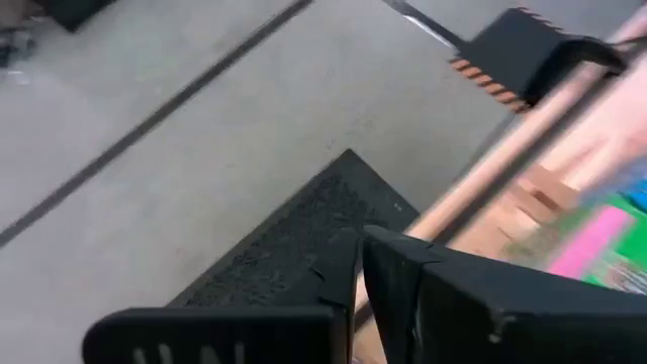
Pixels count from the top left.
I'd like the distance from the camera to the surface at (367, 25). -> about 5.4 feet
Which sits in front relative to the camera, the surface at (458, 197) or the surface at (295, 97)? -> the surface at (458, 197)
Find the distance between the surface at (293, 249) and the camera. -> about 2.4 feet
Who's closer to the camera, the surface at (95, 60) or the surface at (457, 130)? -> the surface at (457, 130)
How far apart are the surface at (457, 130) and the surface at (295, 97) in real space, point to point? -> about 2.5 feet
